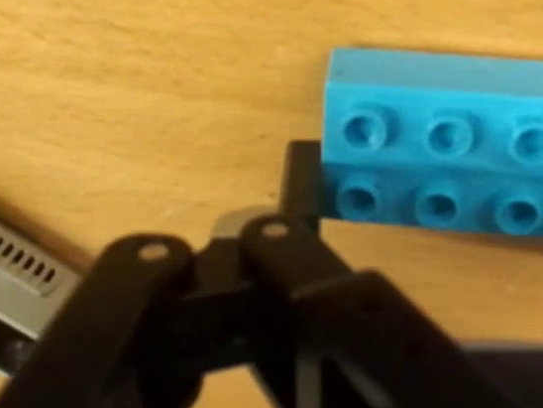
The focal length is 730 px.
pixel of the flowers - no flowers in this image
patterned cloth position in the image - no patterned cloth in this image
